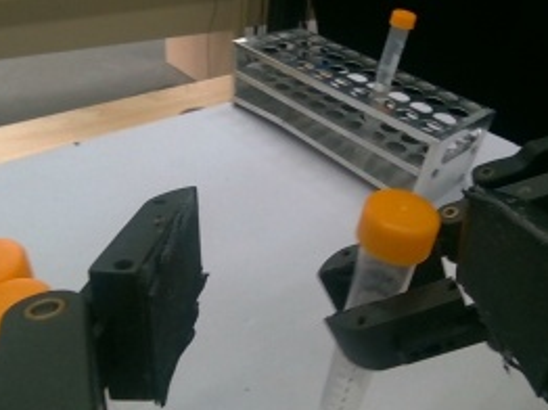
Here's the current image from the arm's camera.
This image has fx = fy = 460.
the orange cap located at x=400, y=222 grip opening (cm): 2
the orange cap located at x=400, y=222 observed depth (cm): 12
